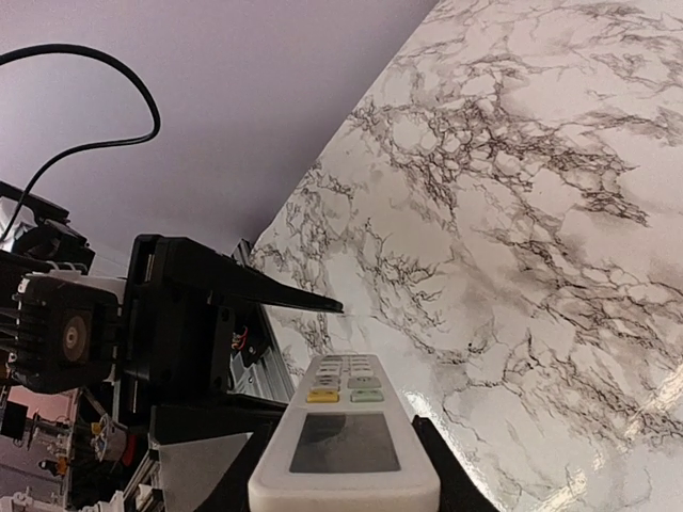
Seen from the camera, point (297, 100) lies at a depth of 66.7 centimeters.
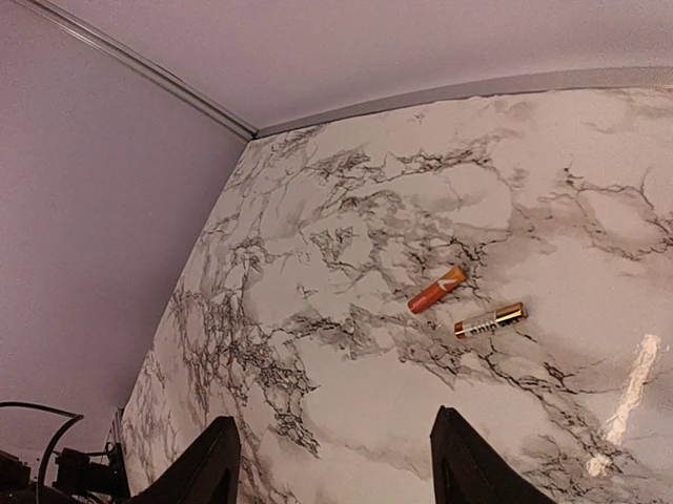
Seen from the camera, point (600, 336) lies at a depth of 14.1 centimeters.
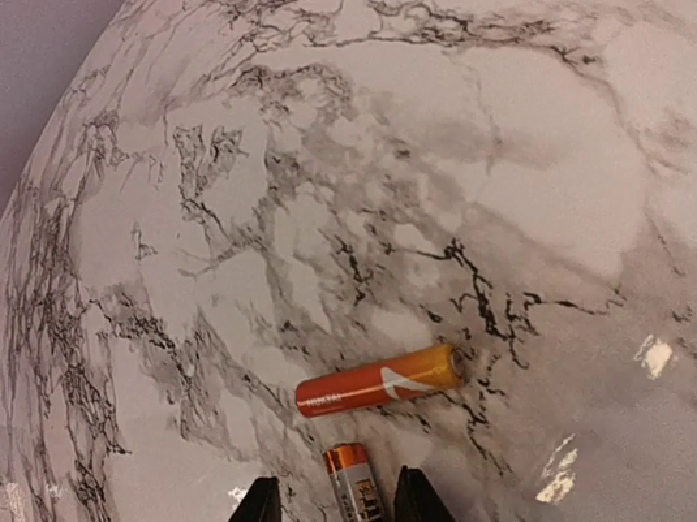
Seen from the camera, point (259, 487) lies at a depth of 8.2 centimeters.
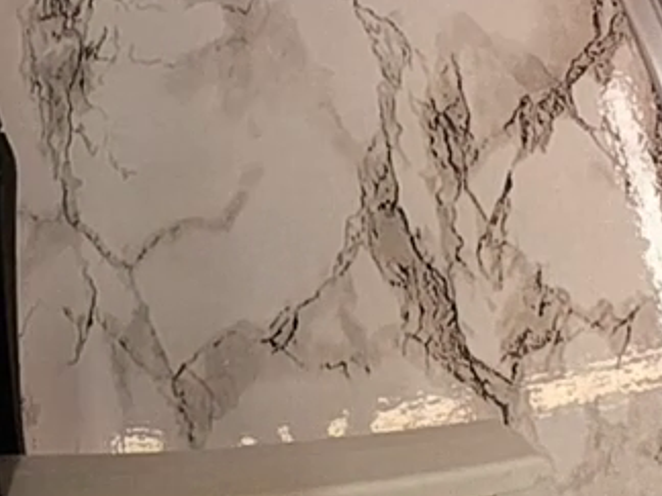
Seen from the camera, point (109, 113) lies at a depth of 24.1 centimeters.
